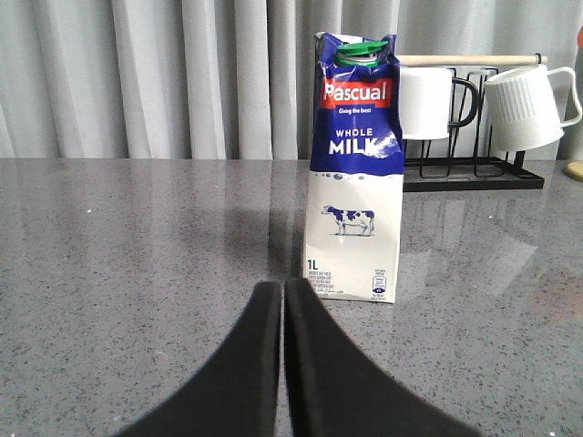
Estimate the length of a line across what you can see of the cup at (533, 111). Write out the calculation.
Real size ≈ 10.6 cm
Opposite edges: (527, 66), (539, 146)
Size in pixels = √((539 − 527)² + (146 − 66)²) = 81 px
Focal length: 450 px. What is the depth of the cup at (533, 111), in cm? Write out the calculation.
Depth = focal length × real size / size in pixels = 450 × 10.6 / 81 = 58.9 cm
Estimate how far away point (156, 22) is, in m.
0.716
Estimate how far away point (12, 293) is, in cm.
36.6
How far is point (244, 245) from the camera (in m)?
0.451
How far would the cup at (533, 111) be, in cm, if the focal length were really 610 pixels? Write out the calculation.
Depth = focal length × real size / size in pixels = 610 × 10.6 / 81 = 79.8 cm
